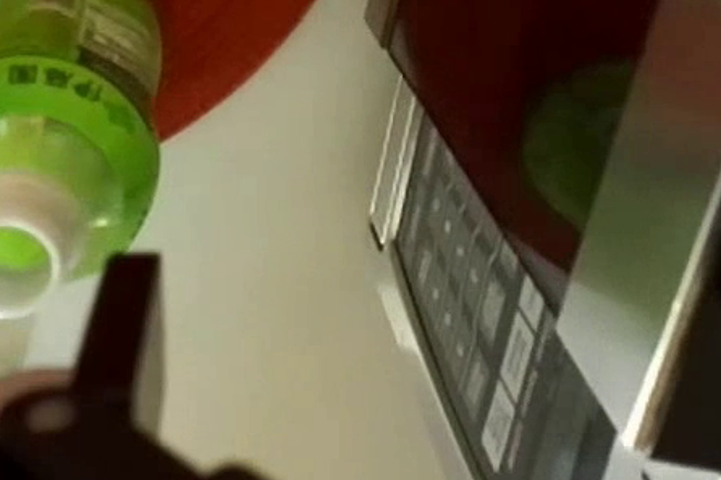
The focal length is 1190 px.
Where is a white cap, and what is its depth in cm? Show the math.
Pixel: (13, 199)
Endpoints: (16, 172), (16, 317)
Apparent size = 317 - 172 = 145 px
Actual size ≈ 3.3 cm
Depth = focal length · actual size / apparent size = 1190 · 3.3 / 145 = 27.1 cm
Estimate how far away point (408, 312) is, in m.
0.387
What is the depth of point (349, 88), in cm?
47.3
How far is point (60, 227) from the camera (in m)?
0.268
